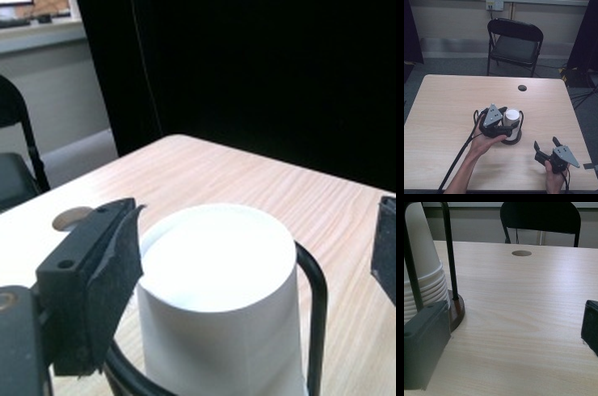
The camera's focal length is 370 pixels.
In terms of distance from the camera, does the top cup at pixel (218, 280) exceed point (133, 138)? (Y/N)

N

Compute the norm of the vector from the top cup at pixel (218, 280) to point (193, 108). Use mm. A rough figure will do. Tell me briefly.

Around 1317mm.

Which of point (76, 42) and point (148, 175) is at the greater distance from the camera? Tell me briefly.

Point (76, 42) is farther.

